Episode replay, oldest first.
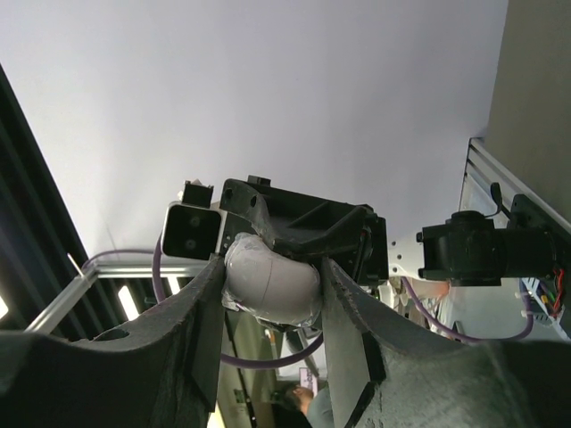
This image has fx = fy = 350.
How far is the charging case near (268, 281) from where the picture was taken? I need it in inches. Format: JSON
{"estimate_in": 5.0}

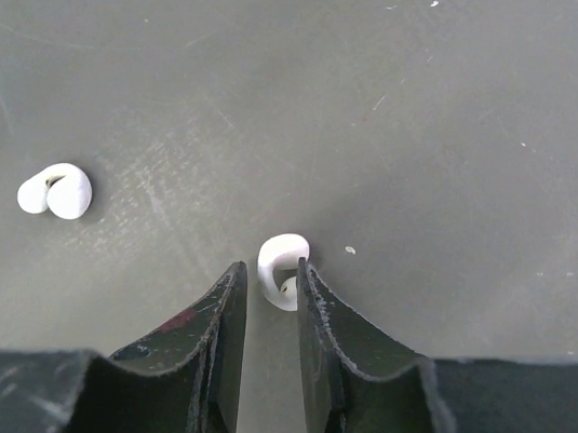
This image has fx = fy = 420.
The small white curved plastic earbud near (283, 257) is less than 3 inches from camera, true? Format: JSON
{"estimate": false}

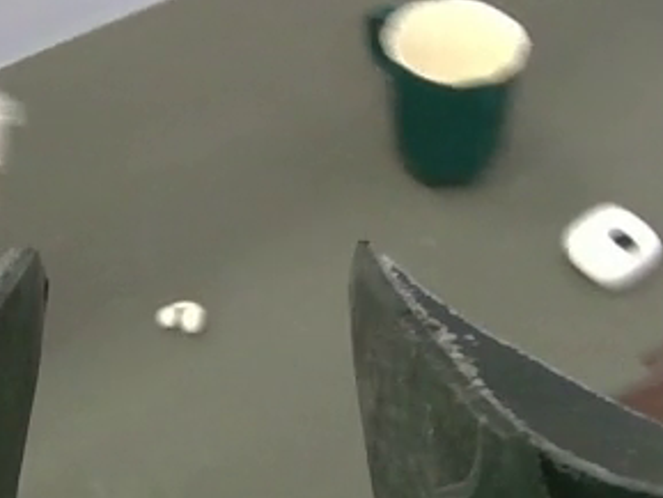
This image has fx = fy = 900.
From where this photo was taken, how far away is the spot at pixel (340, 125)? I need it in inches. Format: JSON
{"estimate_in": 27.0}

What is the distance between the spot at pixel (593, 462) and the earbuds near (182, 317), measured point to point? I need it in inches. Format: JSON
{"estimate_in": 20.3}

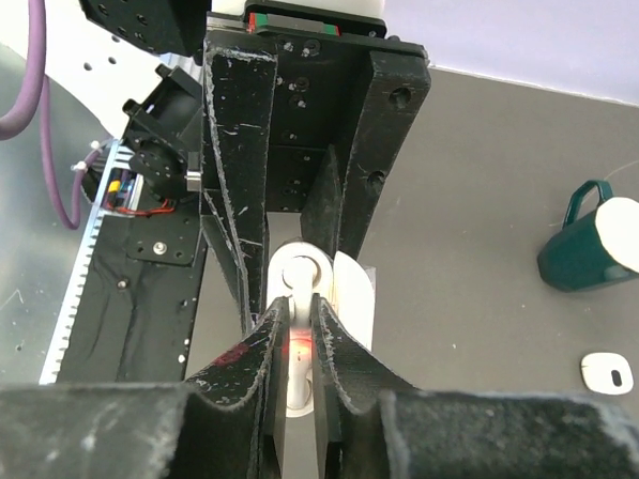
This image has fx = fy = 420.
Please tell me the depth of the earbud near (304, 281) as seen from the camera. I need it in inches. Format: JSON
{"estimate_in": 5.9}

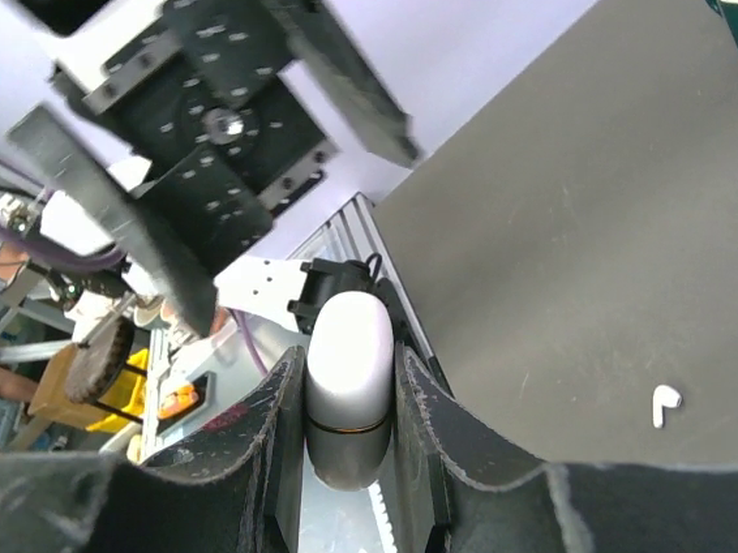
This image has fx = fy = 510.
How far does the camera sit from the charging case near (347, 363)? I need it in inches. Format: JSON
{"estimate_in": 4.8}

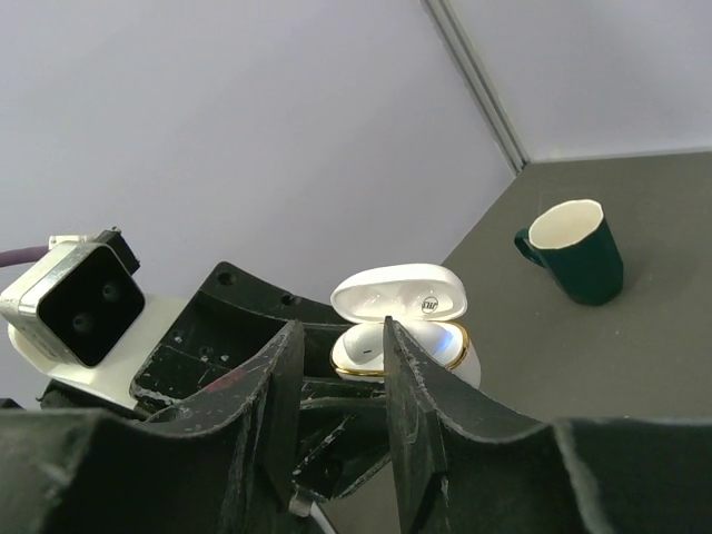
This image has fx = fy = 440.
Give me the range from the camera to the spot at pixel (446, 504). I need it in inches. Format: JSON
{"estimate_in": 2.5}

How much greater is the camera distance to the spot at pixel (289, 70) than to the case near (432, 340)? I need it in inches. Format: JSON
{"estimate_in": 20.5}

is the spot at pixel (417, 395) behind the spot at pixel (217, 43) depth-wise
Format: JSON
{"estimate": false}

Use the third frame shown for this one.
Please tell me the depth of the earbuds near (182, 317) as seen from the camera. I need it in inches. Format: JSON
{"estimate_in": 22.6}

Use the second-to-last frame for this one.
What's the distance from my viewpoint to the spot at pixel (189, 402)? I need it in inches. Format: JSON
{"estimate_in": 32.8}

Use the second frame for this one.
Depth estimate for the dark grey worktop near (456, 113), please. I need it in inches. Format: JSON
{"estimate_in": 6.5}

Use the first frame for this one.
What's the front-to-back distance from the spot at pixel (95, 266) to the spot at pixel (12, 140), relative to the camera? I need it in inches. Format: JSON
{"estimate_in": 39.5}

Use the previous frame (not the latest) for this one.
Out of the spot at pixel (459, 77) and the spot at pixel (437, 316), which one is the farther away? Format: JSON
{"estimate": "spot at pixel (459, 77)"}

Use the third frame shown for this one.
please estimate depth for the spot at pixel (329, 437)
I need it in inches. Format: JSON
{"estimate_in": 21.0}

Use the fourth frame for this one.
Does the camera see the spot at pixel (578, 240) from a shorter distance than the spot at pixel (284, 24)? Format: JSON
{"estimate": false}

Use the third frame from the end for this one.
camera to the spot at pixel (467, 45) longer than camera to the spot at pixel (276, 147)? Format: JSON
{"estimate": true}

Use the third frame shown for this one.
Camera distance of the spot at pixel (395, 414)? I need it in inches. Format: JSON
{"estimate_in": 4.5}

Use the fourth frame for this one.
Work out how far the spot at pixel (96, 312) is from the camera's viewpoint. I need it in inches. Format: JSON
{"estimate_in": 16.2}

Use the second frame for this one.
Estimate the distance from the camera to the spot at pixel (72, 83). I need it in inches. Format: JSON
{"estimate_in": 7.0}

